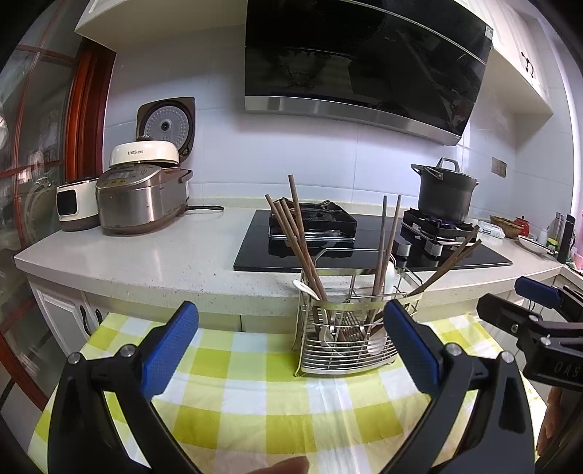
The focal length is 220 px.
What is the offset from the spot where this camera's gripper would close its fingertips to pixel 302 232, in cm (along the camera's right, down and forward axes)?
(1.4, -4.4, 12.8)

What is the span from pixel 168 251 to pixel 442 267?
498mm

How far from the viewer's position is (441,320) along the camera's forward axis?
39.1 cm

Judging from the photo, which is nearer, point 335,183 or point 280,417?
point 280,417

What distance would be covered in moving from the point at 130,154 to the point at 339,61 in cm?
68.0

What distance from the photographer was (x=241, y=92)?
0.716 metres

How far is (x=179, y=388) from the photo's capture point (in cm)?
23.3

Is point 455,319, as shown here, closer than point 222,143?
Yes

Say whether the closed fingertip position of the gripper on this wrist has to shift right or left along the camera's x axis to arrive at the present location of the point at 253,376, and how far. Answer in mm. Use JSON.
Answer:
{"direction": "left", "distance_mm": 54}

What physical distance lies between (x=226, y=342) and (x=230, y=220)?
0.426m

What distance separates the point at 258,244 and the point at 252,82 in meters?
0.536

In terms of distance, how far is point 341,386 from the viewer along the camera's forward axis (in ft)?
0.869

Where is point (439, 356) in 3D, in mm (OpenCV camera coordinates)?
(57, 44, 63)

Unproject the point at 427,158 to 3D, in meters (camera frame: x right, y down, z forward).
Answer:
(0.626, -0.374, 0.840)

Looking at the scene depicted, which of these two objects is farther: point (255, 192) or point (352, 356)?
point (255, 192)

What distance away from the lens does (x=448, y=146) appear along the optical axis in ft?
2.693

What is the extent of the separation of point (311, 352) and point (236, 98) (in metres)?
0.861

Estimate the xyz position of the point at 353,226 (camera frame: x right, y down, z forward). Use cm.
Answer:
(15.3, -3.3, 52.7)

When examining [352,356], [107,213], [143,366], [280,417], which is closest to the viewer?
[143,366]

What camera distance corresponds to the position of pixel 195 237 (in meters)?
0.523

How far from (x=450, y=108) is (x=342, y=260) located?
0.793 metres

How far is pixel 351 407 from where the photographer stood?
22.8cm

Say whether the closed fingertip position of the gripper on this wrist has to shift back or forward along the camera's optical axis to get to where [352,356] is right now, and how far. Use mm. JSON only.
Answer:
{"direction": "forward", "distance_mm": 135}

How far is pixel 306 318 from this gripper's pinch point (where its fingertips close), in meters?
0.132

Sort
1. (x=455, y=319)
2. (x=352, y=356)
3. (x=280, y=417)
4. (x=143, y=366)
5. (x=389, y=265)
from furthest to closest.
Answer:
(x=455, y=319), (x=389, y=265), (x=352, y=356), (x=280, y=417), (x=143, y=366)

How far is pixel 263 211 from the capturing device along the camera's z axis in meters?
0.773

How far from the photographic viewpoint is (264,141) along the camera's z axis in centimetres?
79.6
